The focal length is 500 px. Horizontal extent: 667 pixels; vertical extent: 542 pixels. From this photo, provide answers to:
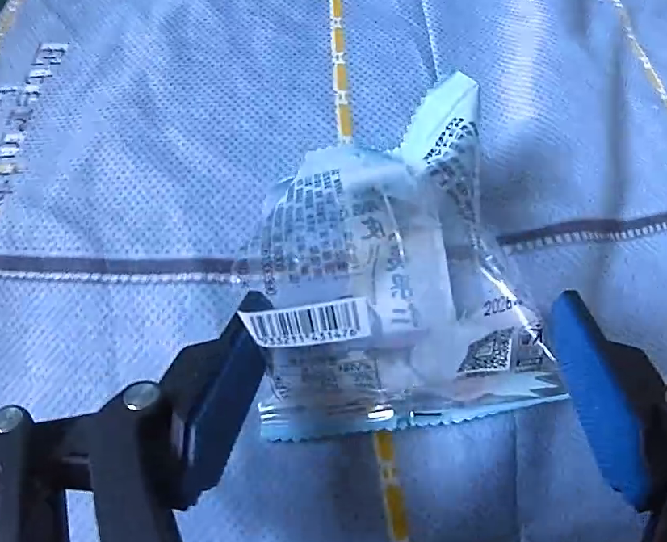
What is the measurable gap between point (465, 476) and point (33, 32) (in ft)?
0.769

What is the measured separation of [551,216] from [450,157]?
0.183 ft

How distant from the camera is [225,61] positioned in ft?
0.565

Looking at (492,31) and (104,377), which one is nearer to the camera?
(104,377)

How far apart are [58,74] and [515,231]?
0.182m

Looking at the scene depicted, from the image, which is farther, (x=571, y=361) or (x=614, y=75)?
(x=614, y=75)

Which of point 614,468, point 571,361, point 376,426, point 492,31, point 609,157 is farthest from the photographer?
point 492,31

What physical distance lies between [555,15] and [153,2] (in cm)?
18.1

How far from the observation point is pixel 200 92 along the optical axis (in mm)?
166

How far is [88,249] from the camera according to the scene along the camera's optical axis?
0.465 feet

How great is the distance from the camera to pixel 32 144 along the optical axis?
15.4 centimetres

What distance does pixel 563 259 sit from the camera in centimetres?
14.5

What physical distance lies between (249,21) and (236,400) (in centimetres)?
15.1

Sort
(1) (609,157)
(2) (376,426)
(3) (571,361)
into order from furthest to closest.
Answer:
(1) (609,157) → (2) (376,426) → (3) (571,361)

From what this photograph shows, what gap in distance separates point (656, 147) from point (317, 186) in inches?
5.84

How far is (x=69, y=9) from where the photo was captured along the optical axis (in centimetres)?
17.9

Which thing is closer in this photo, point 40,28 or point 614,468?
point 614,468

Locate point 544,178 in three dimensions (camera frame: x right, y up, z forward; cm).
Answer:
(7.1, 3.0, 15.6)

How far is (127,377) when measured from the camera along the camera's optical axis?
129 mm

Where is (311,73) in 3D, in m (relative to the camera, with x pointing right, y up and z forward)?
(-0.010, 0.072, 0.173)

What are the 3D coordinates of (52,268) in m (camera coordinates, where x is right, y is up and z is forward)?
(-0.088, -0.003, 0.138)

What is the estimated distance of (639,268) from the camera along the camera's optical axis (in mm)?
148

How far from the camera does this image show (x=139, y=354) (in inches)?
5.18
